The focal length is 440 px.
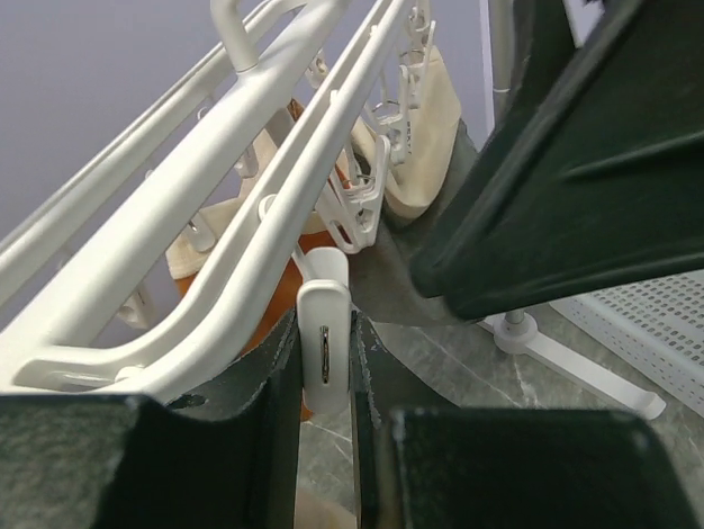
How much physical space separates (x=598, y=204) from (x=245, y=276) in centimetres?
8.2

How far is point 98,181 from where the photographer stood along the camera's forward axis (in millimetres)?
194

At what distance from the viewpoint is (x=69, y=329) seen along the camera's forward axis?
0.12 m

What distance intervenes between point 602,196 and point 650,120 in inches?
0.67

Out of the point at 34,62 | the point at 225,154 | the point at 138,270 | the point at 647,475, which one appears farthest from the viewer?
the point at 34,62

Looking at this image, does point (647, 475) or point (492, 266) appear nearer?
point (647, 475)

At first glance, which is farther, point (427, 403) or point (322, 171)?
point (322, 171)

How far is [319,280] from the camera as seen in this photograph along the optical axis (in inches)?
4.64

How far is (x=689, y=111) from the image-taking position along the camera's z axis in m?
0.08

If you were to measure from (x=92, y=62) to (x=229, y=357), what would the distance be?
1.299ft

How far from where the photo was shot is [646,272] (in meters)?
0.09

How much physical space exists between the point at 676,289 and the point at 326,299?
2.219ft

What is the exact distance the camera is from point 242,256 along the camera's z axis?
124 millimetres

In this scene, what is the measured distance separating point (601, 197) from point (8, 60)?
44.5cm

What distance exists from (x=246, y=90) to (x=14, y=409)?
0.632ft

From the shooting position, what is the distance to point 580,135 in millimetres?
85

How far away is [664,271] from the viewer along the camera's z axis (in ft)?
0.28

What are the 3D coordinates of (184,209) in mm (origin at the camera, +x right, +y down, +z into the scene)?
(-59, -19, 155)

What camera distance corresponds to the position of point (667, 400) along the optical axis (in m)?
0.50

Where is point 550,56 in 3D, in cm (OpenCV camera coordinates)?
(6.7, -7.0, 14.8)

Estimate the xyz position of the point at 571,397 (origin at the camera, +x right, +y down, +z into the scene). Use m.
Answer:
(0.268, 0.163, 0.535)

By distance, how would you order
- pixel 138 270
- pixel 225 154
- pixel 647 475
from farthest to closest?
1. pixel 225 154
2. pixel 138 270
3. pixel 647 475

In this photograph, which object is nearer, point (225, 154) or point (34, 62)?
point (225, 154)
